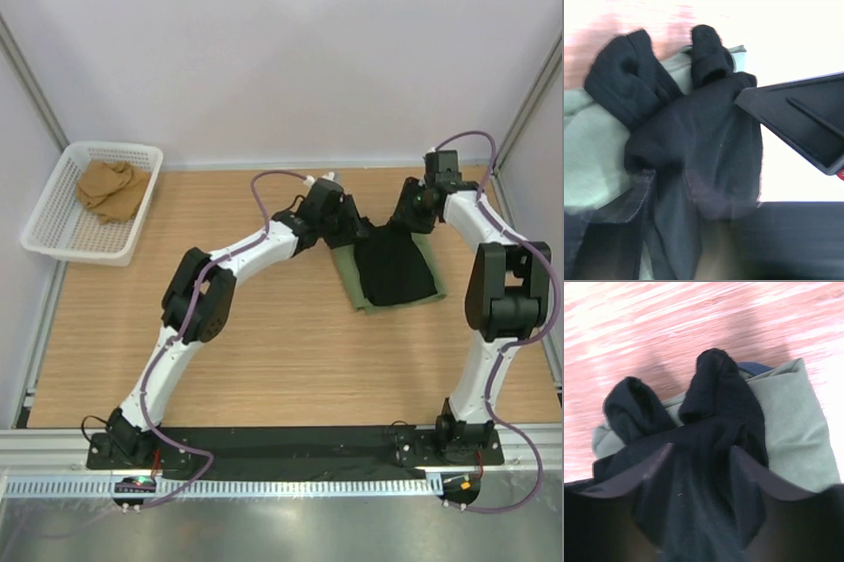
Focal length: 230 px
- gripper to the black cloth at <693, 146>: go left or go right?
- right
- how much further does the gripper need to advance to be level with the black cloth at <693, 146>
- 2.1 centimetres
